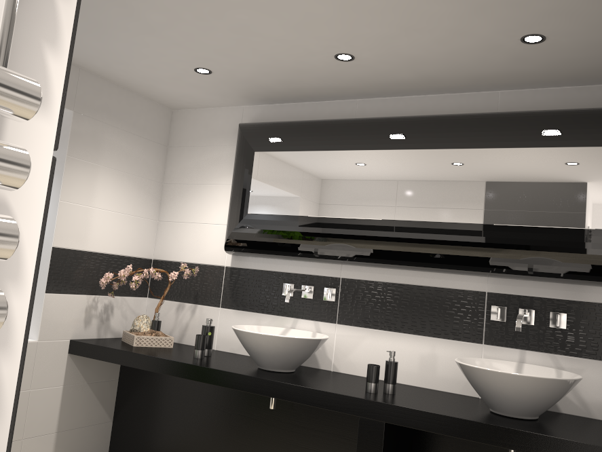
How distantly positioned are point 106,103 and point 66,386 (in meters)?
1.81

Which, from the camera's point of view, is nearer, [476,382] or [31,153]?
[31,153]

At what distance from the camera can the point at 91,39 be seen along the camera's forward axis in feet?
10.5

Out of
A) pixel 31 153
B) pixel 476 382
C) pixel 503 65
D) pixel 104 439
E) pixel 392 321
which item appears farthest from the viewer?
pixel 104 439

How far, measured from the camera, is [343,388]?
3.04 meters

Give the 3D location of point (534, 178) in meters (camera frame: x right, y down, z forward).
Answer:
(1.15, -0.24, 2.98)

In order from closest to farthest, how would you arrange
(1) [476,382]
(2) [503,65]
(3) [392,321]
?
1. (1) [476,382]
2. (2) [503,65]
3. (3) [392,321]

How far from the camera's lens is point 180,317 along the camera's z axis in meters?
4.19

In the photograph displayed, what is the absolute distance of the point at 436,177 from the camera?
321 cm

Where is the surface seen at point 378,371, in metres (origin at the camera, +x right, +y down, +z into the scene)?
(0.38, 0.72, 3.01)

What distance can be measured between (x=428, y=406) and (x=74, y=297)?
7.38ft

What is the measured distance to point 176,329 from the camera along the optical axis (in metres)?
4.19

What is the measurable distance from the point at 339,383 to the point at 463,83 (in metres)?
1.76

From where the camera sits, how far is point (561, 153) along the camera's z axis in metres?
2.94

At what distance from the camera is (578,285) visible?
10.1 ft

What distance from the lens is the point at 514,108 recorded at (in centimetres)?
333

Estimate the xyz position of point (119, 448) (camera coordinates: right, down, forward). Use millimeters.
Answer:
(-1217, 1490, 4046)

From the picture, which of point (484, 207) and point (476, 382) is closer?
point (476, 382)

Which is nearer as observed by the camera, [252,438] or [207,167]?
[252,438]

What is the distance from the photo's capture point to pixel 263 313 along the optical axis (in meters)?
3.89

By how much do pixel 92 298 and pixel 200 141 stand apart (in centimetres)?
132

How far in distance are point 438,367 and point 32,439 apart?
2383mm

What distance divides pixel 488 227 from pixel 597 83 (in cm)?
95
